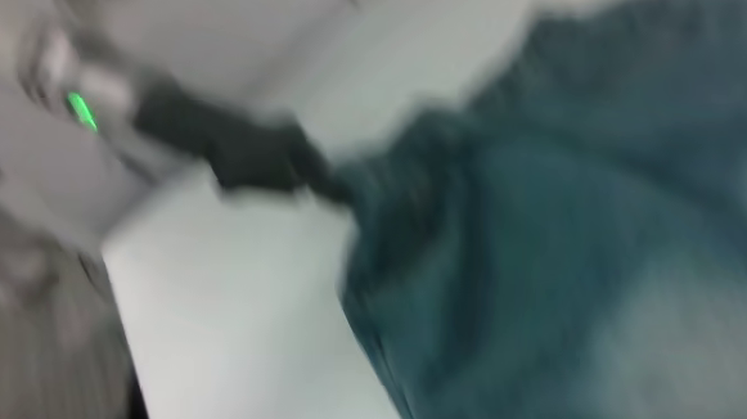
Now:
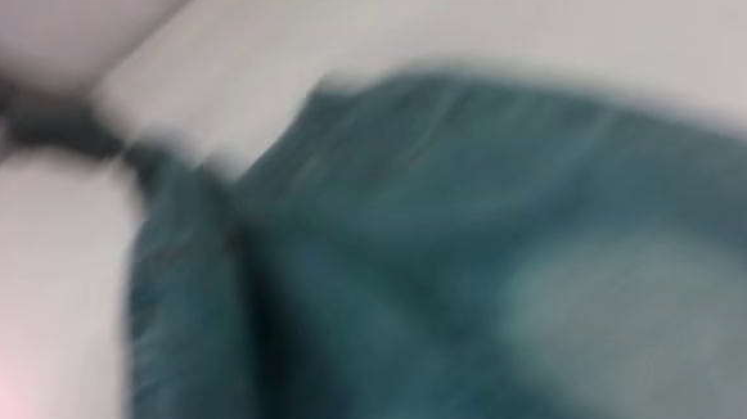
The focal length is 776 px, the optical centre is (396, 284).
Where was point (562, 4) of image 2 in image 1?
out of view
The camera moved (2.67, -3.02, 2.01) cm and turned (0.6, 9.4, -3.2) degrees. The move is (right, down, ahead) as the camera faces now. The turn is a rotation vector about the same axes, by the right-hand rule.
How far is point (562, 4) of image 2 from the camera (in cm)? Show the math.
In image 1: out of view, so can't triangulate
Estimated depth ≈ 49.8 cm
